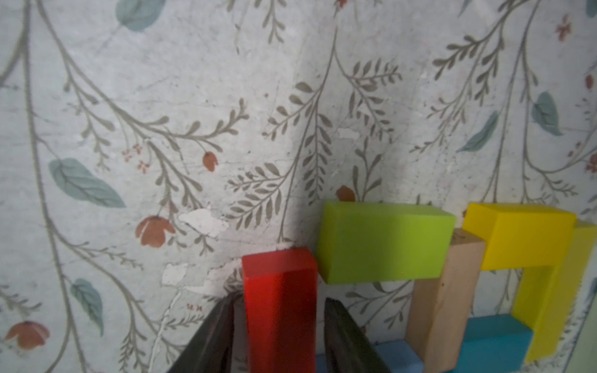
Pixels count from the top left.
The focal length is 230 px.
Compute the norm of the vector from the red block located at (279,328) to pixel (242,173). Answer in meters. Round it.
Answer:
0.06 meters
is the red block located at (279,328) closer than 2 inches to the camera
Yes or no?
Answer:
No
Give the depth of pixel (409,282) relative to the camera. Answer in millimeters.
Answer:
133 millimeters
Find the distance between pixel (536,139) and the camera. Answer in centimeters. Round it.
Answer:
14 centimeters
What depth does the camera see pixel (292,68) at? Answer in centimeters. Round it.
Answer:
9 centimeters
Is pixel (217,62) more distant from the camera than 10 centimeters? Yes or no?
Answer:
No
